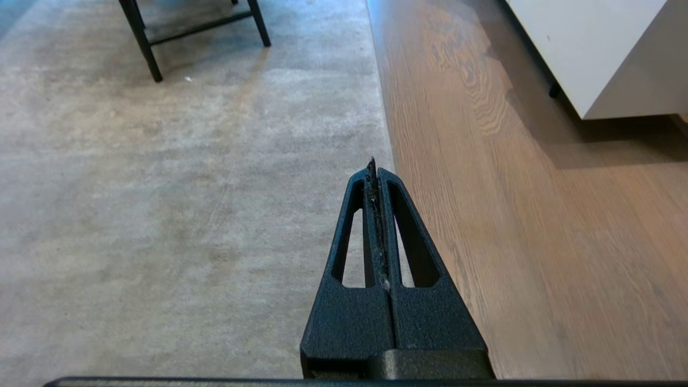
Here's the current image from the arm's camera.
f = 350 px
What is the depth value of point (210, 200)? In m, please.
In this image, the depth of point (210, 200) is roughly 0.903 meters.

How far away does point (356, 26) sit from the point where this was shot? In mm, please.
Looking through the camera, point (356, 26) is about 1334 millimeters away.

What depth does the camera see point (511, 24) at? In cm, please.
Seen from the camera, point (511, 24) lies at a depth of 131.7 centimeters.

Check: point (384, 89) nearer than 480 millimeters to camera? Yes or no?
No.

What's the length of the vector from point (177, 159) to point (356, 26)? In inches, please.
The straight-line distance between point (177, 159) and point (356, 26) is 32.9 inches.

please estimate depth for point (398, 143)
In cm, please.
The range from the camera to point (398, 143) is 99.3 centimeters.

